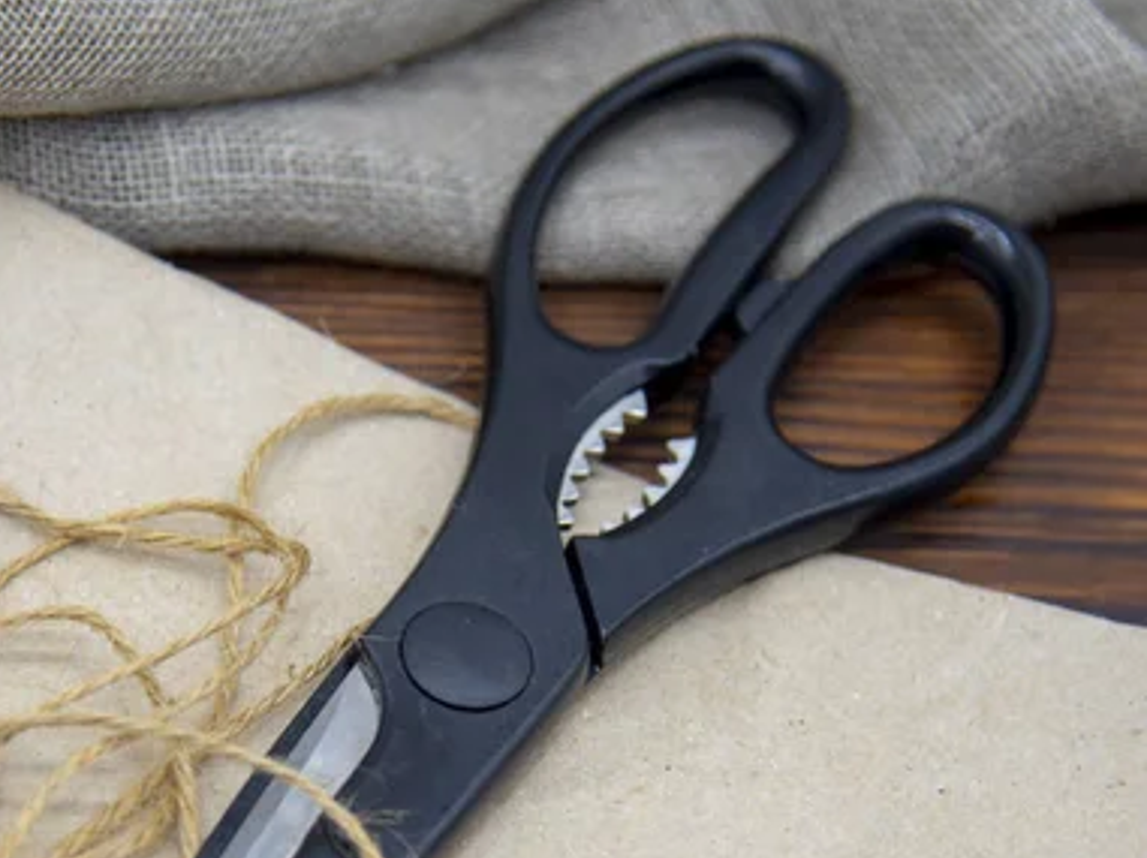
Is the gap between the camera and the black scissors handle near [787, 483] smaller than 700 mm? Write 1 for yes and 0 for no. 1
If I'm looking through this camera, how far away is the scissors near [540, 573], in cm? 41.2 cm.
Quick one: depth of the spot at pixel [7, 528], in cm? The camera is 42.7 cm from the spot at pixel [7, 528].
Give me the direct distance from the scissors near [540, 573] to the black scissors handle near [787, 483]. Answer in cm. ~4.3 cm
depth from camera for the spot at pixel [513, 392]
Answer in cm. It's 43.7 cm away.
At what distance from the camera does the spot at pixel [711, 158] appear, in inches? 18.9 in or so.
